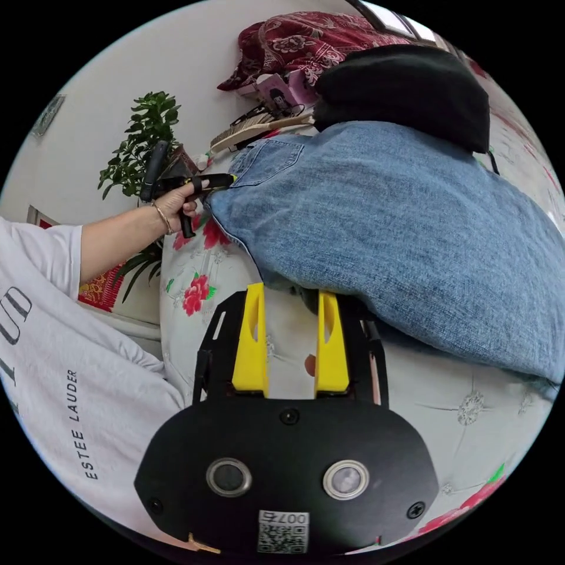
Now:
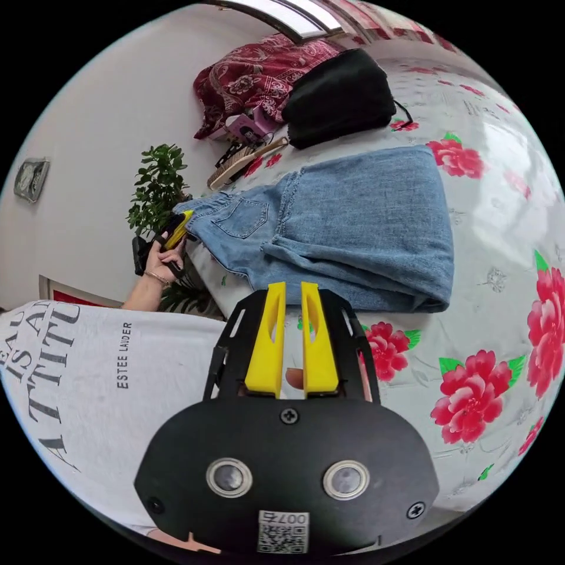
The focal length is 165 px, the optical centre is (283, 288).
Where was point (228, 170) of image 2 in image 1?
[234, 135]
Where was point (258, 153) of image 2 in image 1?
[275, 124]
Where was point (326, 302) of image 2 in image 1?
moved
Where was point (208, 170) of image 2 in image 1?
[219, 127]
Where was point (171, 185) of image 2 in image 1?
[162, 139]
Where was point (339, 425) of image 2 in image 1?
on the gripper
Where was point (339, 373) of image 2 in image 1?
on the gripper
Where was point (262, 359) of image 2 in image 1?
moved
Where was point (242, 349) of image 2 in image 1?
on the gripper
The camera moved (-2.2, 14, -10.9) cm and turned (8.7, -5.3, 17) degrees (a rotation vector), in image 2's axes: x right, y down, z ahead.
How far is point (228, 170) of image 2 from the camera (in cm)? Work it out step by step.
Match in image 1: (234, 135)
Lens distortion: too large to triangulate
Estimated depth: about 69.2 cm
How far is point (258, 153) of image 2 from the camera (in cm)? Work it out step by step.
Match in image 1: (275, 124)
Lens distortion: too large to triangulate
Estimated depth: about 59.7 cm
